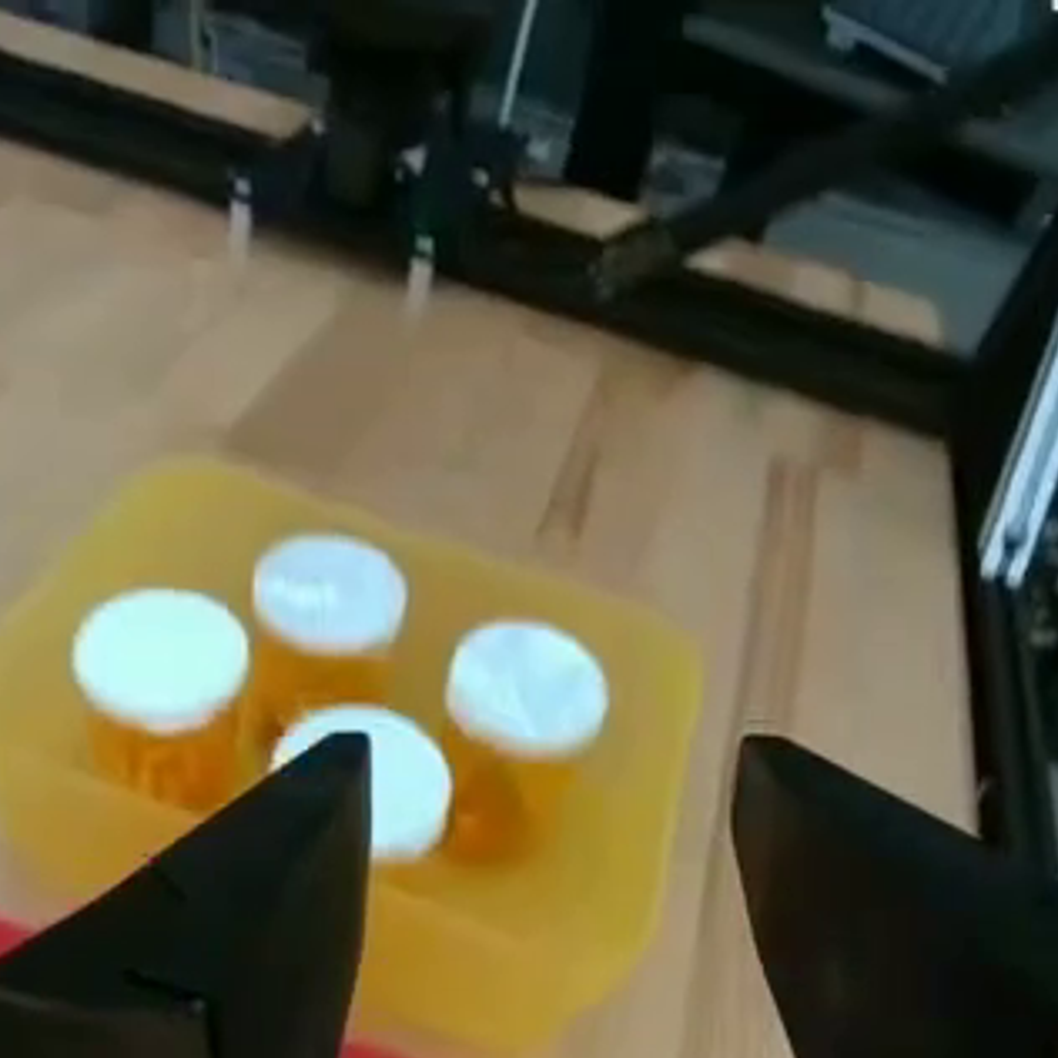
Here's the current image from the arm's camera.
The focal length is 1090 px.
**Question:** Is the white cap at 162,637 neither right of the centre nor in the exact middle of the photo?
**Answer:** yes

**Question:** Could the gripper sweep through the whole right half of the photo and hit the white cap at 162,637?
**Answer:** no

